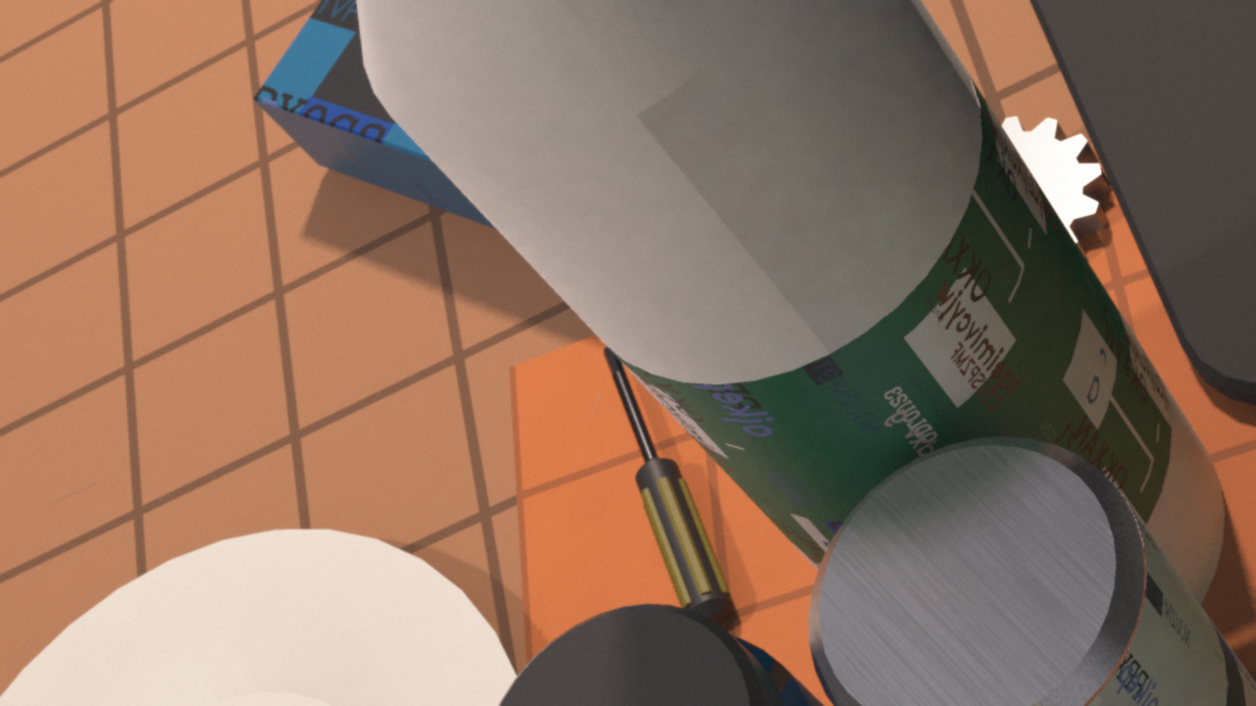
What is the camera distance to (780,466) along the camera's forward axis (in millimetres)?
504

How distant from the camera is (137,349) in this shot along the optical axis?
806 mm

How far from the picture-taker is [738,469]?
0.517 m

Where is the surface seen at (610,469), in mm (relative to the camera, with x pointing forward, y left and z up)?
(686, 5, -31)

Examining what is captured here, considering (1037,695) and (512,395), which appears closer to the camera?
(1037,695)

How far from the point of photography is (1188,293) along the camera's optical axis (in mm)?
615

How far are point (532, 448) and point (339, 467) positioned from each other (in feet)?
0.220

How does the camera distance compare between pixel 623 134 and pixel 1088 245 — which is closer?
pixel 623 134

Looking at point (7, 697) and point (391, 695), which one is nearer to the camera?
point (391, 695)

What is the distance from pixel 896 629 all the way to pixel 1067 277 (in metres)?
0.086

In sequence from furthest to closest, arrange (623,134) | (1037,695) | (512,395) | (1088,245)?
1. (512,395)
2. (1088,245)
3. (1037,695)
4. (623,134)

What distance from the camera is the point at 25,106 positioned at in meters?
0.899

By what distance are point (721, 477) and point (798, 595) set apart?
4.5cm

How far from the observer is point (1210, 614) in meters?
0.581

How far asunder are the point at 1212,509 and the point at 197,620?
0.287m

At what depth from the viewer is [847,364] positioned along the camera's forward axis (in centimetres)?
47.3

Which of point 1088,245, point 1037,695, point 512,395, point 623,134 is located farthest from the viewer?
point 512,395

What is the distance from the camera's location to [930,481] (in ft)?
1.593

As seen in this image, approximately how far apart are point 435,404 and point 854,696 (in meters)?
0.284

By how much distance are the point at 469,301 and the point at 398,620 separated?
0.111 m

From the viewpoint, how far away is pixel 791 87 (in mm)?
425

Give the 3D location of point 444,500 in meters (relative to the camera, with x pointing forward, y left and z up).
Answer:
(0.712, 0.051, -0.041)

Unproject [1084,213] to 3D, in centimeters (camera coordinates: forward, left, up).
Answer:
(64.5, -11.5, 3.5)
